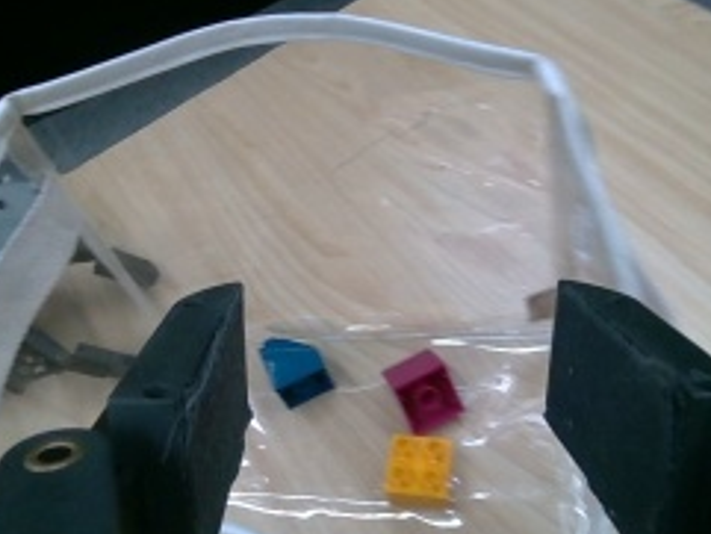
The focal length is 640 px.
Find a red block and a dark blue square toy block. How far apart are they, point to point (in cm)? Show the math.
Red block: at (417, 379), depth ≈ 34.1 cm
Dark blue square toy block: at (290, 358), depth ≈ 35.8 cm
Difference across the image ≈ 6.9 cm
Depth difference = 35.8 - 34.1 = 1.7 cm
Straight-line distance = √(difference across the image² + depth difference²) = √(6.9² + 1.7²) = 7.1 cm
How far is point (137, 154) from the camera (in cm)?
51.7
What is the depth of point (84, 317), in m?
0.441
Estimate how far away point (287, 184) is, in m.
0.470
